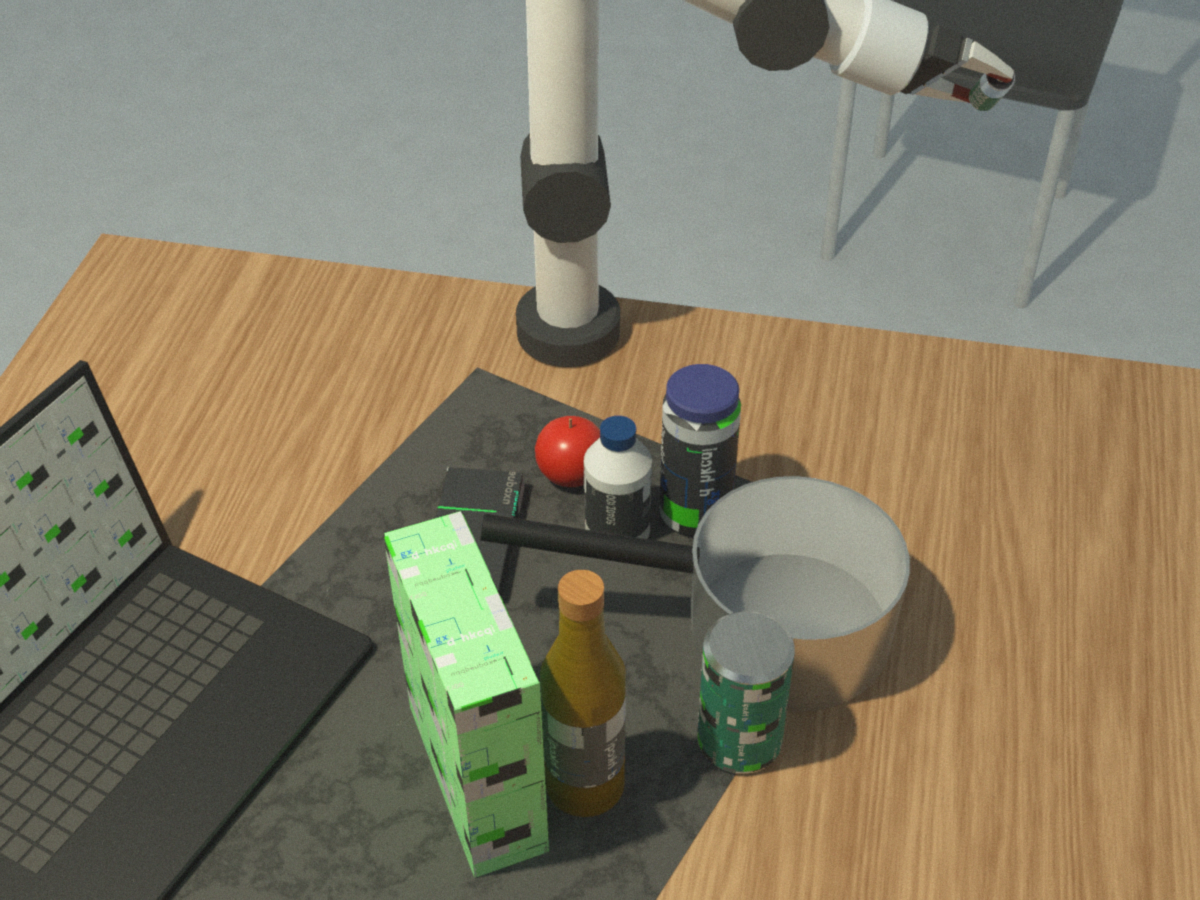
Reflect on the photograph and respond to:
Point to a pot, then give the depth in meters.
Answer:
[774, 570], 1.318 meters

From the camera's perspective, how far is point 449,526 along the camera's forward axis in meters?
1.081

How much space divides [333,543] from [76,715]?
0.260m

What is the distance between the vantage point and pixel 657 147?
10.814 feet

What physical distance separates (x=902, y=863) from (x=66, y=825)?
2.017 feet

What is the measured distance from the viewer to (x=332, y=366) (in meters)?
1.514

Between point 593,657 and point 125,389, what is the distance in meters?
0.671

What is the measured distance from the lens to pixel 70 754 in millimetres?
1179

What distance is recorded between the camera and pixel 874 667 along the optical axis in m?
1.219

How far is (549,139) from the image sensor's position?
4.432ft

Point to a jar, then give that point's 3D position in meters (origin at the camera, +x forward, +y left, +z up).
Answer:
[698, 443], at (1.265, -0.081, 0.005)

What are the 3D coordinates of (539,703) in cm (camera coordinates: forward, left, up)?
(100.1, 3.9, -16.5)

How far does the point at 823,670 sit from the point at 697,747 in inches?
4.53

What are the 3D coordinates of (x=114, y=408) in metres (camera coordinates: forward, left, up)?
(1.473, 0.464, 0.040)

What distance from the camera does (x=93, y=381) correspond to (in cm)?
121.7

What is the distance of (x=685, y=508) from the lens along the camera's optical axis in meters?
1.323

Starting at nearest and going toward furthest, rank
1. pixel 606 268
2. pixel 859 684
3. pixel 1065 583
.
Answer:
1. pixel 859 684
2. pixel 1065 583
3. pixel 606 268

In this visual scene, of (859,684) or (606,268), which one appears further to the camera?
(606,268)

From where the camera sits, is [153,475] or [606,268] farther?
[606,268]
